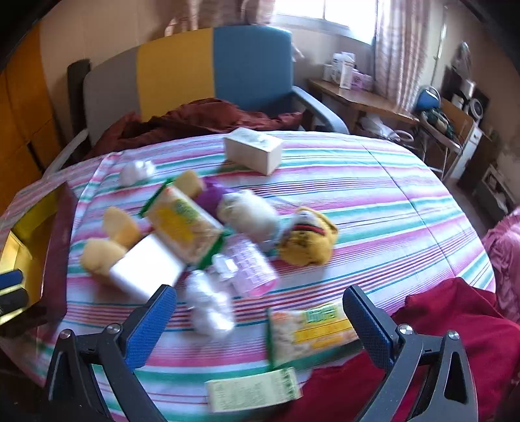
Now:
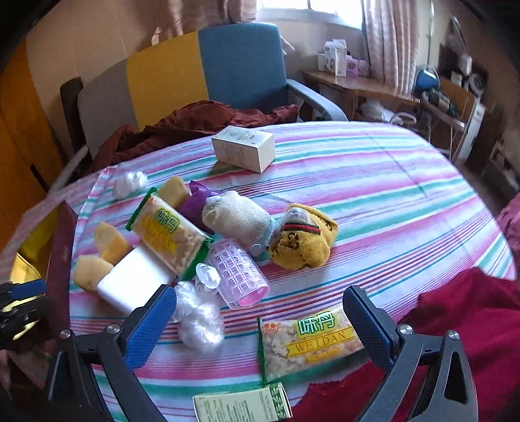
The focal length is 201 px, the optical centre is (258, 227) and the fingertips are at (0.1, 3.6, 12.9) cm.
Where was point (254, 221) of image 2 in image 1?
[267, 219]
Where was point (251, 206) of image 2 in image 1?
[265, 205]
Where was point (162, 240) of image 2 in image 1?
[178, 229]
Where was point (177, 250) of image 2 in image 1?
[194, 241]
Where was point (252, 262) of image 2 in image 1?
[264, 256]
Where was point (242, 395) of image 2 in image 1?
[255, 377]
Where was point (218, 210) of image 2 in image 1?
[235, 206]
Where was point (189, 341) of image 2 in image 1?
[202, 327]
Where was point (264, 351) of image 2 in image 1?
[272, 338]
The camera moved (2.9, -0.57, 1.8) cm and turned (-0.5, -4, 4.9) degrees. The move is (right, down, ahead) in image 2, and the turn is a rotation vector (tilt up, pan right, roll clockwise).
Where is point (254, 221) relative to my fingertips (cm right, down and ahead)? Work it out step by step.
Same point in image 1: (267, 219)
Lens distortion: small
With the camera's turn undone = (267, 219) rotated by (0.5, 4, -4.9) degrees = (280, 216)
Parallax in x = 280 − 254 = 26 px
Pixels from centre = 280 − 258 = 22 px
Depth = (focal length × move right − pixels from centre × move ahead) ÷ parallax = (201 × 2.9 − 22 × 1.8) ÷ 26 = (582.9 − 39.6) ÷ 26 = 543.3 ÷ 26 = 20.9 cm
Right of the camera = (x − centre x) × depth ÷ focal length = (254 − 258) × 20.9 ÷ 201 = -0.4 cm
Down from the camera = (y − centre y) × depth ÷ focal length = (221 − 227) × 20.9 ÷ 201 = -0.6 cm
Offset = (right, down, depth) − fingertips = (-0.4, -0.6, 20.9) − (0.1, 3.6, 12.9) = (-0.5, -4.2, 8.0) cm
Is that point where the fingertips would close? no
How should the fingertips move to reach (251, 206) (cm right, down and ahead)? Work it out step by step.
Same point in image 1: (265, 205)
Lens distortion: small
With the camera's turn undone = (265, 205) rotated by (0.5, 4, -4.9) degrees = (277, 202)
Parallax in x = 277 − 251 = 26 px
Pixels from centre = 277 − 258 = 19 px
Depth = (focal length × move right − pixels from centre × move ahead) ÷ parallax = (201 × 2.9 − 19 × 1.8) ÷ 26 = (582.9 − 34.2) ÷ 26 = 548.7 ÷ 26 = 21.1 cm
Right of the camera = (x − centre x) × depth ÷ focal length = (251 − 258) × 21.1 ÷ 201 = -0.7 cm
Down from the camera = (y − centre y) × depth ÷ focal length = (206 − 227) × 21.1 ÷ 201 = -2.2 cm
Offset = (right, down, depth) − fingertips = (-0.7, -2.2, 21.1) − (0.1, 3.6, 12.9) = (-0.8, -5.8, 8.2) cm
Is that point where the fingertips would close? no
